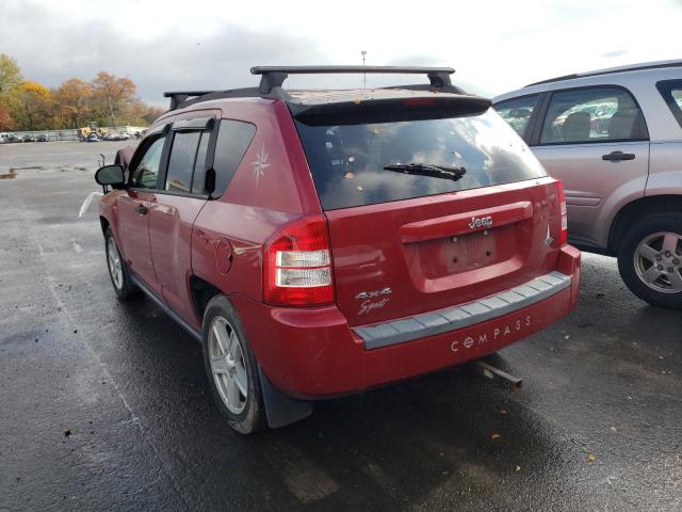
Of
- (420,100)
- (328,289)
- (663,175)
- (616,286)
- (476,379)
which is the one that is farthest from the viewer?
(616,286)

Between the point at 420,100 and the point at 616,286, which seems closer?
the point at 420,100

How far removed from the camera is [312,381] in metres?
2.47

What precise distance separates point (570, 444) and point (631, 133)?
2.97m

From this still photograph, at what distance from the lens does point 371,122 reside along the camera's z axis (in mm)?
2803

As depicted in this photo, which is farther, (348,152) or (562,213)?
(562,213)

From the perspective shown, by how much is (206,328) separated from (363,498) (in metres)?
1.30

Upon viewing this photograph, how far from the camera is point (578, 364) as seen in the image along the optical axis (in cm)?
380

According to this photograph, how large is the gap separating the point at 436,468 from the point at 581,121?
150 inches

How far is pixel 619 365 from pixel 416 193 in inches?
83.8

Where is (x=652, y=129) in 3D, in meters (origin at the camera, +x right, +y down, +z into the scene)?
(2.54, -1.03, 4.50)

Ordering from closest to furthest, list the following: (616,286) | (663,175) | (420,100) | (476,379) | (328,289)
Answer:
1. (328,289)
2. (420,100)
3. (476,379)
4. (663,175)
5. (616,286)

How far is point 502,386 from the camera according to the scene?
3514 millimetres

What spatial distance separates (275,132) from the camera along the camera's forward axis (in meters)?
2.68

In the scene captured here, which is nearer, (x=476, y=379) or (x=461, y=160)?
(x=461, y=160)

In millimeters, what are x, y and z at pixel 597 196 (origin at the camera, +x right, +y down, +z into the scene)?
(2277, -526, 4902)

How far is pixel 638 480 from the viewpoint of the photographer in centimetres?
258

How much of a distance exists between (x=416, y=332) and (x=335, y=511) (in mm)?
878

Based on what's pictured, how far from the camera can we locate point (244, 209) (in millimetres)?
2756

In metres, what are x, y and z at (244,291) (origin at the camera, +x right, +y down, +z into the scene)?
(-0.46, 0.17, 2.65)

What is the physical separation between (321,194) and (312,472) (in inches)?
54.4

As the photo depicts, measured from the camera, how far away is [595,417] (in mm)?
3129

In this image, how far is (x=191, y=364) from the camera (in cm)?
406
